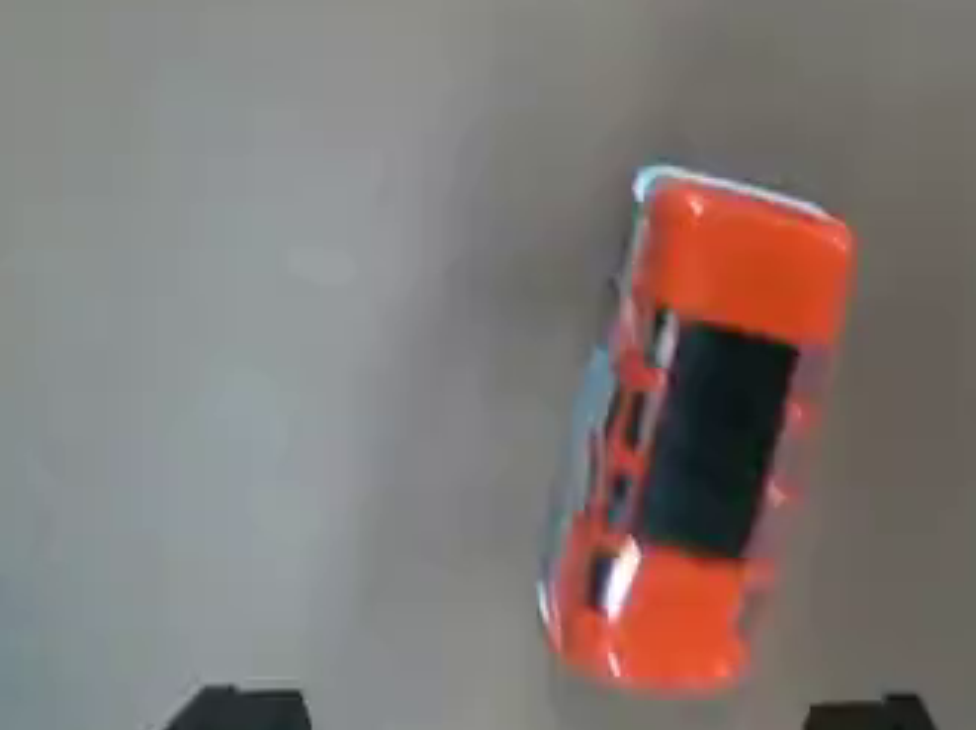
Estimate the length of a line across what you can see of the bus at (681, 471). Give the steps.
Real span ≈ 11.6 cm
Edges: (624, 687), (756, 188)
Span in pixels = √((756 - 624)² + (687 - 188)²) = 516 px
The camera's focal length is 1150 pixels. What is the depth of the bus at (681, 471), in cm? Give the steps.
Distance from the camera = focal length × real span / span in pixels = 1150 × 11.6 / 516 = 25.9 cm
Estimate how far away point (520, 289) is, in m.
0.295
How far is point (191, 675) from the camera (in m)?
0.296
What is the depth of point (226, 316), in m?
0.288
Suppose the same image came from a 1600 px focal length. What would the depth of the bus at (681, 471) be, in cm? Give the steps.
Distance from the camera = focal length × real span / span in pixels = 1600 × 11.6 / 516 = 36.0 cm
